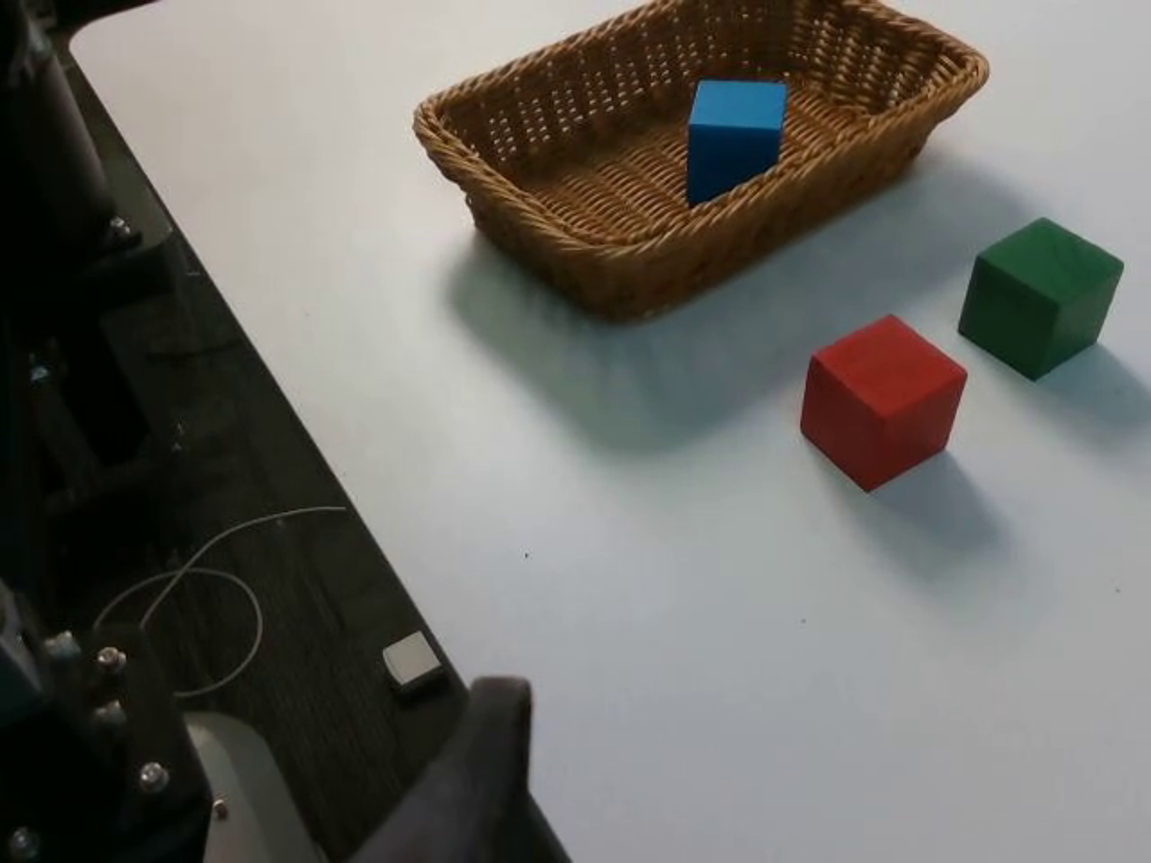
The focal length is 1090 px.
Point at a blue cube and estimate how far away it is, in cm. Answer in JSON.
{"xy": [738, 115], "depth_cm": 59.9}
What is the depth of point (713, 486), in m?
0.505
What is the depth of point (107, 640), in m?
0.355
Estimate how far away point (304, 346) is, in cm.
58.7
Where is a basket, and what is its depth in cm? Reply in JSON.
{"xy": [562, 144], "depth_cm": 68.7}
